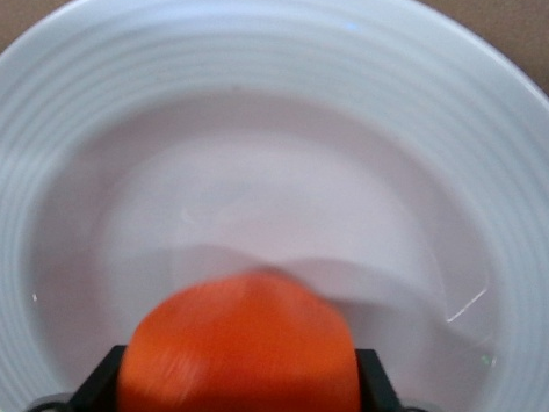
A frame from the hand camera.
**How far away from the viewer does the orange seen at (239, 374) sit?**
5 inches.

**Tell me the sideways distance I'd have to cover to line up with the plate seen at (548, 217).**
Right: 3 inches.

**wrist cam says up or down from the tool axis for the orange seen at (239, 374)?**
Up.

